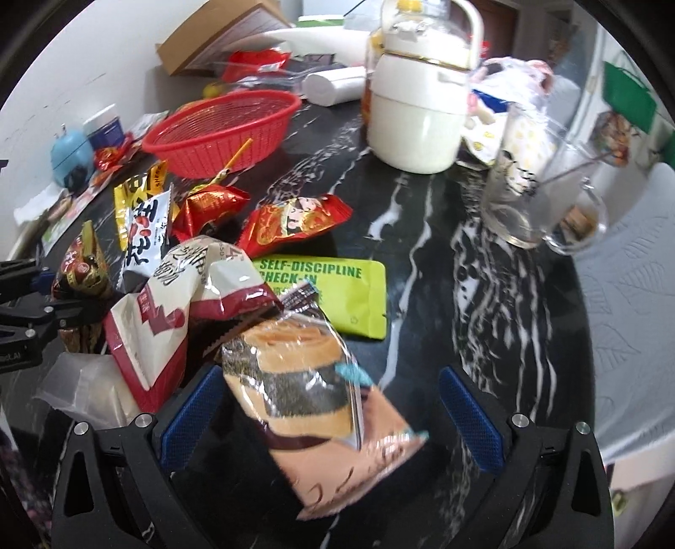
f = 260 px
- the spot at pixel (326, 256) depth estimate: 6.8 inches
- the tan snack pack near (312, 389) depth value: 3.8 inches
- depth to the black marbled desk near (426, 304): 6.0 inches
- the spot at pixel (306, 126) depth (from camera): 12.0 inches
